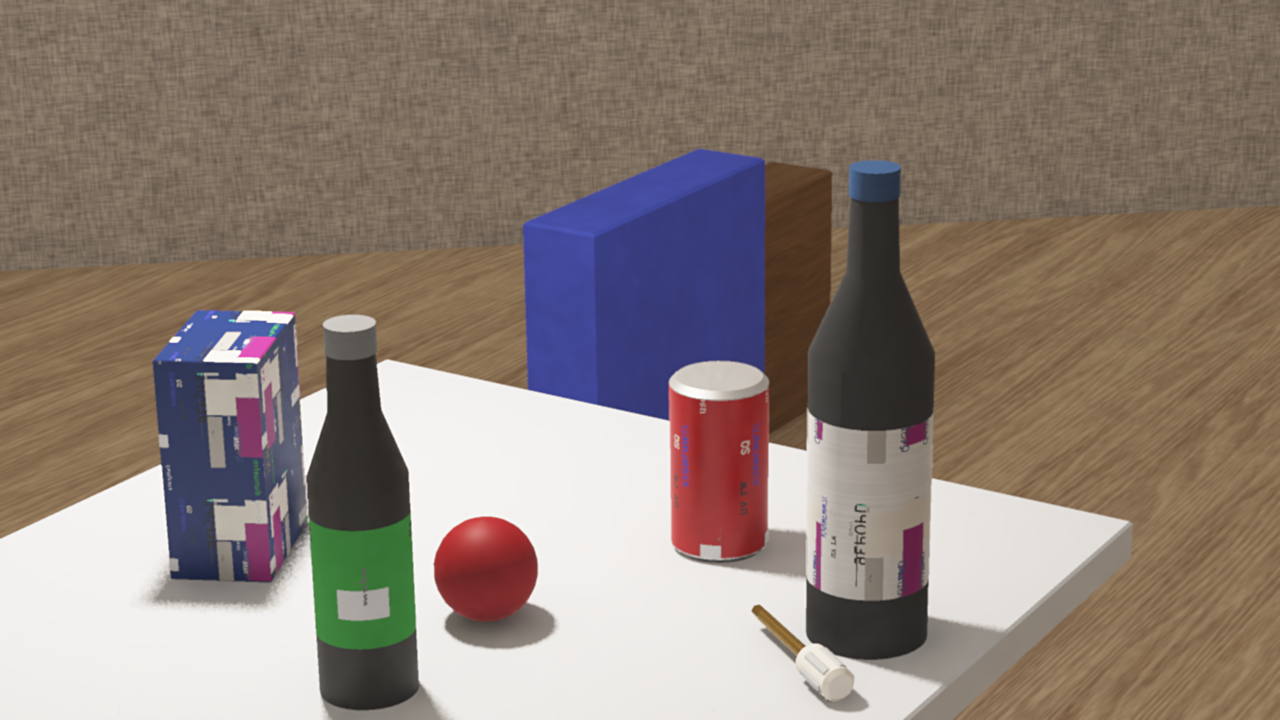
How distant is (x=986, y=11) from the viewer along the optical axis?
5.101 metres

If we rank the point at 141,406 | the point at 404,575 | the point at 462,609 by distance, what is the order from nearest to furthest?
the point at 404,575 < the point at 462,609 < the point at 141,406

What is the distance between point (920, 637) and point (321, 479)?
385mm

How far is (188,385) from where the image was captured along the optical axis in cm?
160.6

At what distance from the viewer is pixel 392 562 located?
1453 mm

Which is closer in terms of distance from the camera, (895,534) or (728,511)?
(895,534)

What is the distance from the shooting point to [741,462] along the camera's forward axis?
164.3cm

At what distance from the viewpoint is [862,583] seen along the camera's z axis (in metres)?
1.513

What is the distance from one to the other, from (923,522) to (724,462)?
17.2 centimetres

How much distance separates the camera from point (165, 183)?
499.5cm

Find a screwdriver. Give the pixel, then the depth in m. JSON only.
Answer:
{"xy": [811, 660], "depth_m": 1.485}

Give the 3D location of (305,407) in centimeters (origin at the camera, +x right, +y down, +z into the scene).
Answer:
(-26.1, 3.7, 195.6)

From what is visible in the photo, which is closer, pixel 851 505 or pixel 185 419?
pixel 851 505

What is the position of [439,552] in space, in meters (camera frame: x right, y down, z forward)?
(-0.126, 0.121, 1.571)

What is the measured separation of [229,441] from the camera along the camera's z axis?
161.6cm

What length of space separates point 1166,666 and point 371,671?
2032 mm

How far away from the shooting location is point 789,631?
1.534 m

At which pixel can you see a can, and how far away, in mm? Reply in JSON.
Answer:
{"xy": [719, 461], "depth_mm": 1640}

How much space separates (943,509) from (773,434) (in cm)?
236.1
